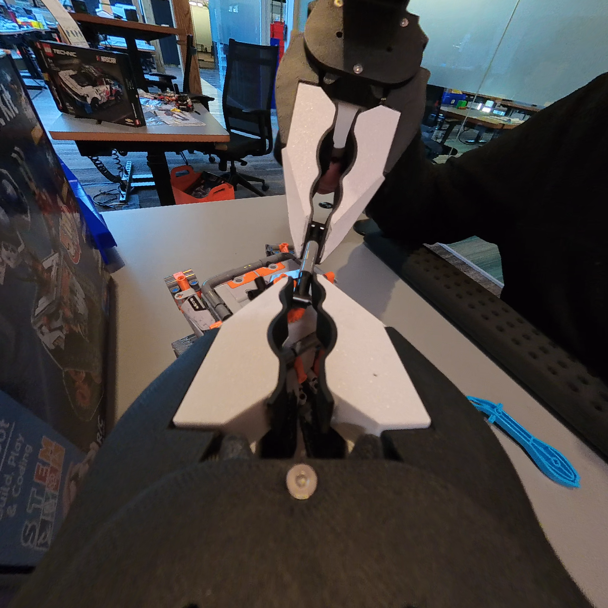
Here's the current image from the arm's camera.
Verify: the spot at pixel column 24, row 57 has smaller depth from the camera than the spot at pixel column 32, row 328. Reply YES or NO.
NO
How much further away from here is the spot at pixel column 46, row 103 than the spot at pixel column 333, row 346? Measure in centimetres. Just the number.
343.0
What is the distance between the camera and the spot at pixel column 370, row 101? Measure in centimetres. Just the number.
15.6
What's the camera's distance to the spot at pixel column 110, row 188? Measure in centimetres. Just the number.
215.8
What's the z-distance of the spot at pixel column 41, row 373 from the camera? Measure in centimetres. Just the number.
14.3
